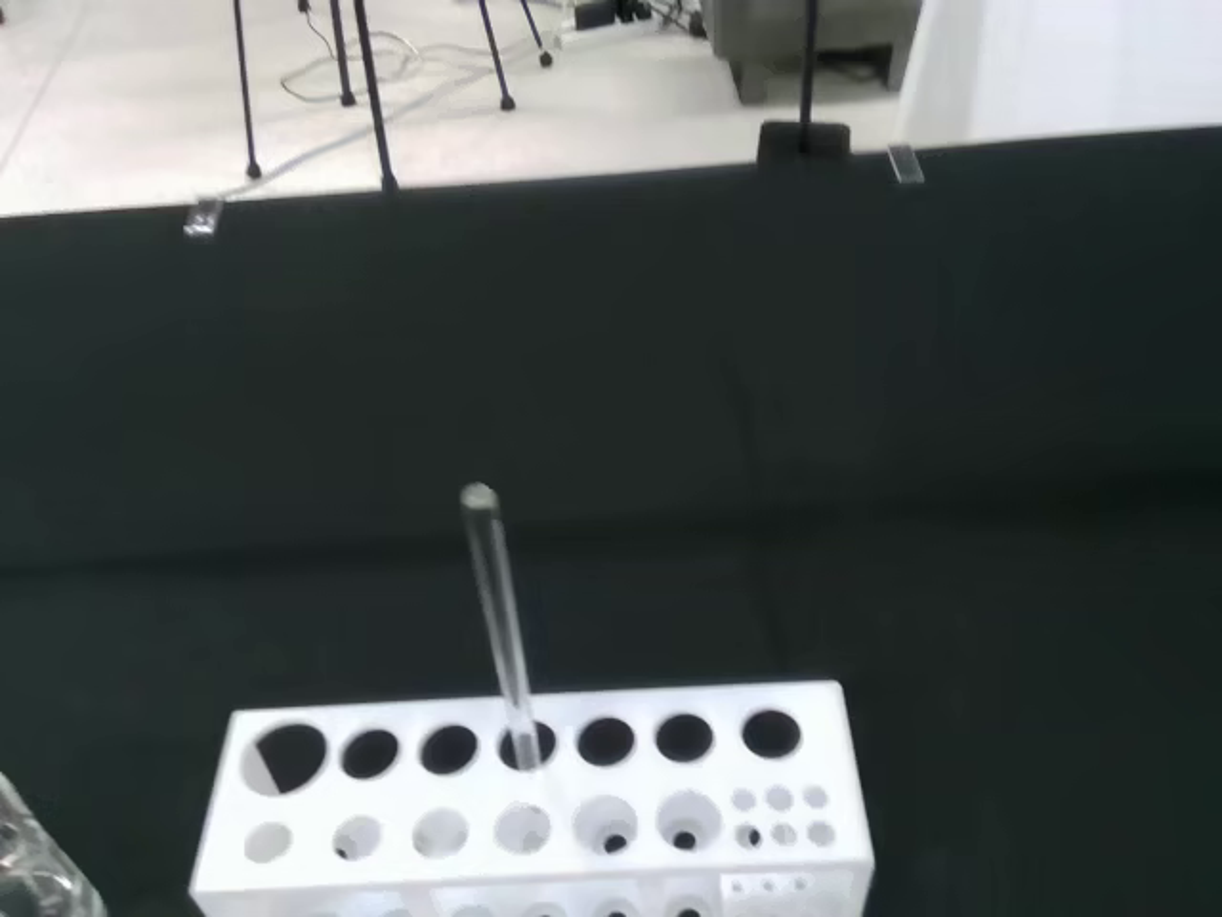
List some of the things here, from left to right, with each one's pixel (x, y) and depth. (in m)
- glass test tube: [480, 505]; 0.291 m
- white test tube rack: [722, 801]; 0.404 m

